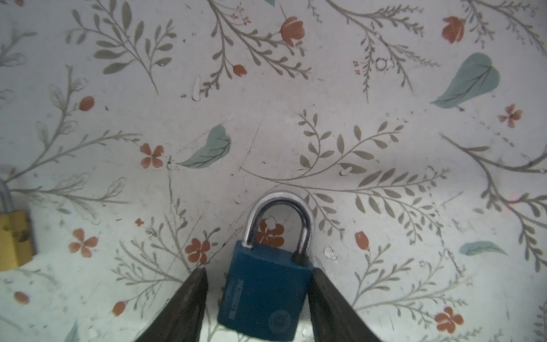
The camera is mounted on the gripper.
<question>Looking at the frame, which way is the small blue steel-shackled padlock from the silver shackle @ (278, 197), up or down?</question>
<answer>Down.</answer>
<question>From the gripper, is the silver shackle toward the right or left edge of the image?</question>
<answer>Right.</answer>
